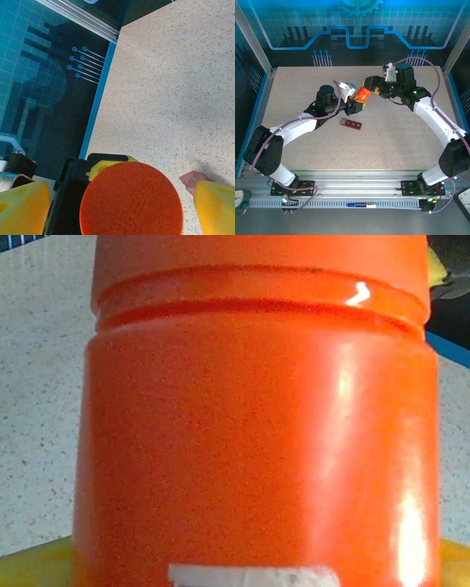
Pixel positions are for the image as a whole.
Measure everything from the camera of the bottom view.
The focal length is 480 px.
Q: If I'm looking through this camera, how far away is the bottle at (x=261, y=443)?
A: It's 2 inches away.
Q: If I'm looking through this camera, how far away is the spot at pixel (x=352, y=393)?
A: It's 2 inches away.
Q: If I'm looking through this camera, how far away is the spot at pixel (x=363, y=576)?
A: It's 2 inches away.
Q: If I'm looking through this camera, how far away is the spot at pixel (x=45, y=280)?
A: It's 21 inches away.
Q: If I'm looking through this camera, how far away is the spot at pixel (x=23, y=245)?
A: It's 23 inches away.
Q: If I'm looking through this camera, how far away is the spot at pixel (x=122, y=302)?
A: It's 2 inches away.
